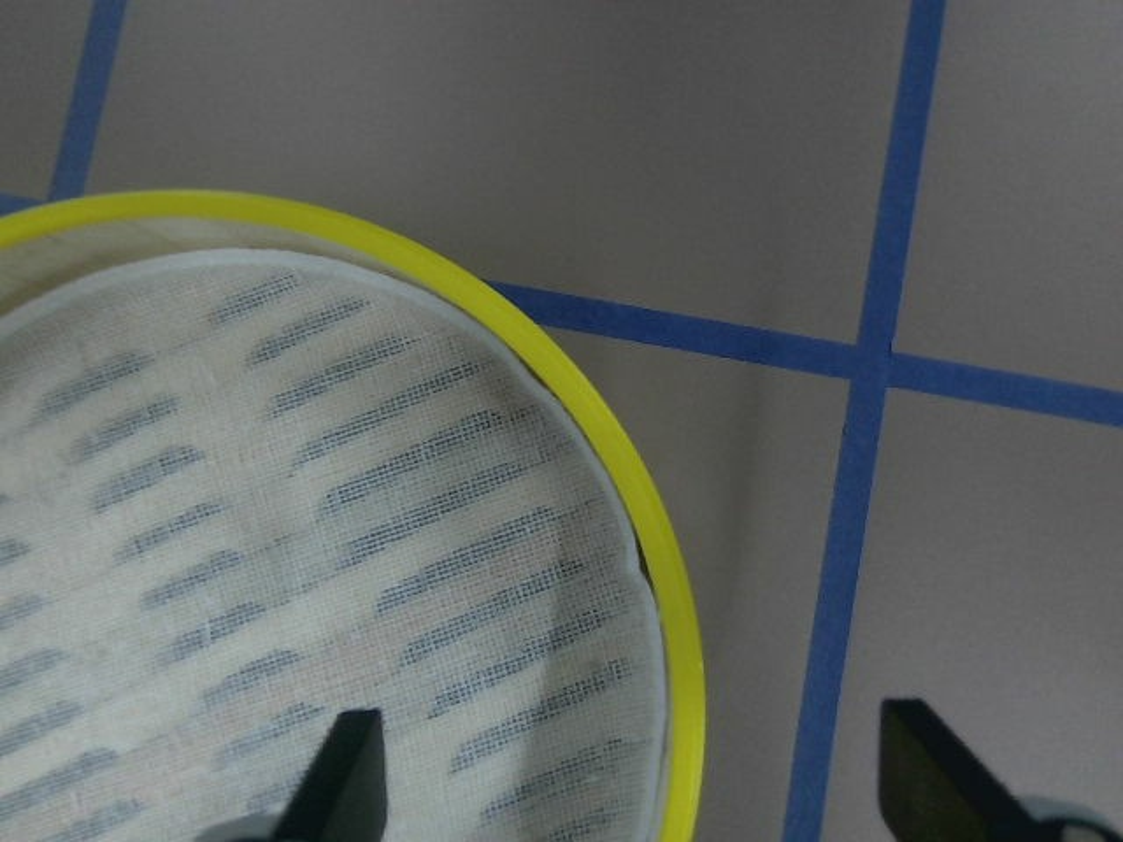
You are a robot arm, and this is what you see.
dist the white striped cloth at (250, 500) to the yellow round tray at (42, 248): 73mm
